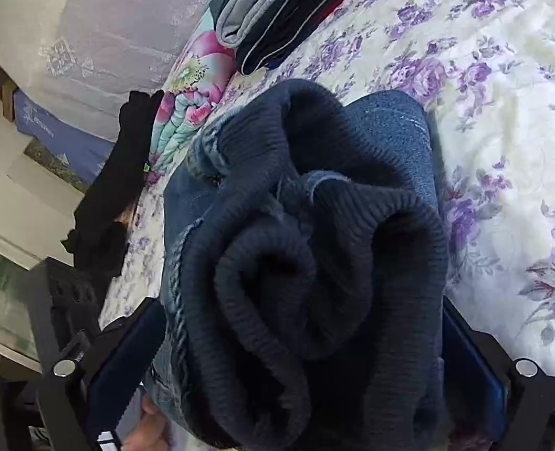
1. Can you tell me whether the spot at pixel (515, 297) or the black garment at (110, 192) is closer to the camera?
The spot at pixel (515, 297) is closer.
2. Measure the spot at pixel (480, 425) to the spot at pixel (452, 120), straight line.
Roughly 5.0 inches.
